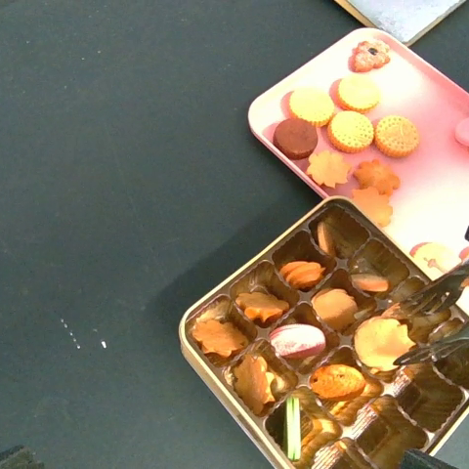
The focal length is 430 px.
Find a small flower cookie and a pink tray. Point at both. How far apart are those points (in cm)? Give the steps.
Small flower cookie: at (369, 58), depth ≈ 47.7 cm
Pink tray: at (442, 200), depth ≈ 41.9 cm
Gap in the image plane ≈ 17.4 cm
Depth gap = 47.7 − 41.9 = 5.8 cm
Total distance = √(gap in the image plane² + depth gap²) = √(17.4² + 5.8²) = 18.3 cm
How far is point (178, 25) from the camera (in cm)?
49.4
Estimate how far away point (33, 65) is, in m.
0.459
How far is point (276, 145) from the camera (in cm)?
42.2
